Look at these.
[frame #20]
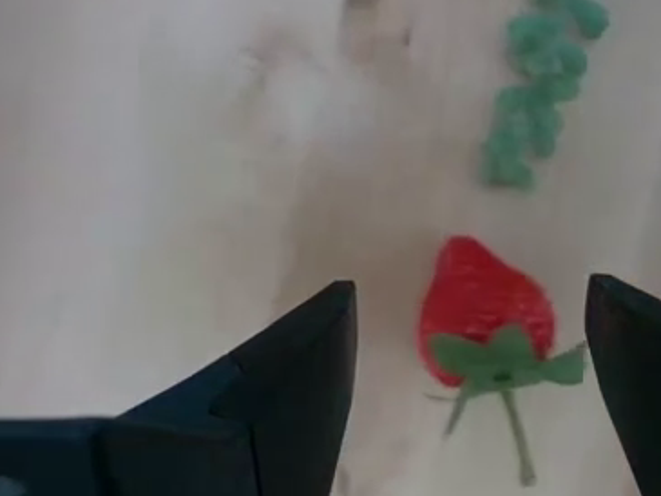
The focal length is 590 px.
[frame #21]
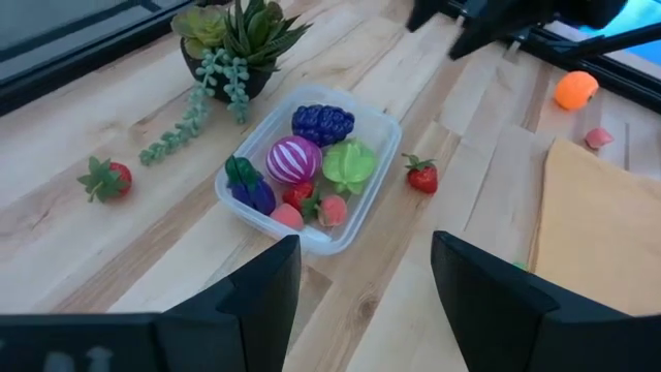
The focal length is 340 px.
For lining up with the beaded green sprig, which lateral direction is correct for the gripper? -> left
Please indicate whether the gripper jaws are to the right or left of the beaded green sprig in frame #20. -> left
